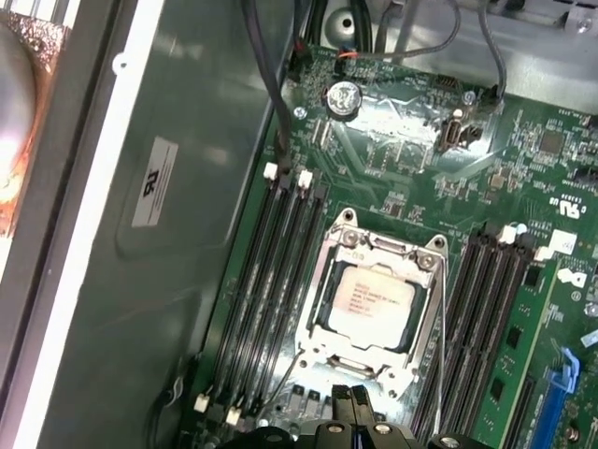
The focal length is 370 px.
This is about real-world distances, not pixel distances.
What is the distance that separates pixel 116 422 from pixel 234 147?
0.14m

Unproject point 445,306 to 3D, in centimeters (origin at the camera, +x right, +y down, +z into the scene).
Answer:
(8.1, 4.3, 20.5)

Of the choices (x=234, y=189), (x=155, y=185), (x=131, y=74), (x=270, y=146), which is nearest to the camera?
(x=131, y=74)

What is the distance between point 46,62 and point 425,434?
0.35 metres

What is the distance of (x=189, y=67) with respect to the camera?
123mm

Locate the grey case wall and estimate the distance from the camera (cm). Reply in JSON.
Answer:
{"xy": [168, 188], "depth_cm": 13.5}

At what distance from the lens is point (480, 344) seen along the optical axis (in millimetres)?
212

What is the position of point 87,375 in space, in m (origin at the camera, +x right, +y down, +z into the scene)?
(-0.069, 0.048, 0.120)

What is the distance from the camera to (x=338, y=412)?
128 millimetres

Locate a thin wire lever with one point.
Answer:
(287, 374)

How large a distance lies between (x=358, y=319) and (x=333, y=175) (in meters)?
0.09

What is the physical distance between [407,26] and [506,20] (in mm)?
60

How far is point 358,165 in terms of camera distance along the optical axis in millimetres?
224

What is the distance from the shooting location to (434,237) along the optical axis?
0.716 feet

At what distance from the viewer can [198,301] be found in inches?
8.41

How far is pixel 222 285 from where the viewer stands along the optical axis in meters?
0.23

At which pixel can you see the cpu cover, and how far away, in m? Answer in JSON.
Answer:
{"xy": [425, 300], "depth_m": 0.214}

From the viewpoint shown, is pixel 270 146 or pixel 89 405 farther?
pixel 270 146

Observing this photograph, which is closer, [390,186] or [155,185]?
[155,185]

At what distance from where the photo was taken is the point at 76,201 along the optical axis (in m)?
0.08
